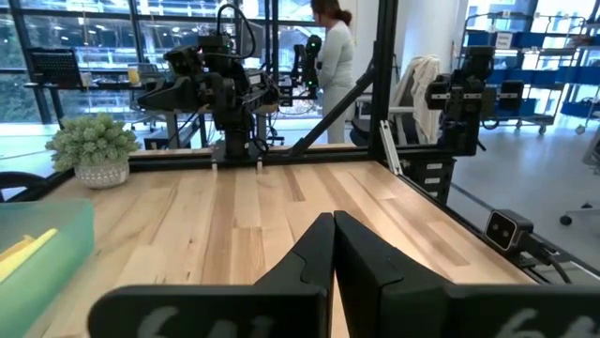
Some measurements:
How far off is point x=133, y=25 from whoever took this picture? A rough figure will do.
331 centimetres
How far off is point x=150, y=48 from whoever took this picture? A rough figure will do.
341 centimetres
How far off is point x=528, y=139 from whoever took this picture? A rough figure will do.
430 centimetres
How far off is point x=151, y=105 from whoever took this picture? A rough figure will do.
50 centimetres
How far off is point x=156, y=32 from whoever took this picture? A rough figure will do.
337 centimetres
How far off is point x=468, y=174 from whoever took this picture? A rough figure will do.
308 centimetres
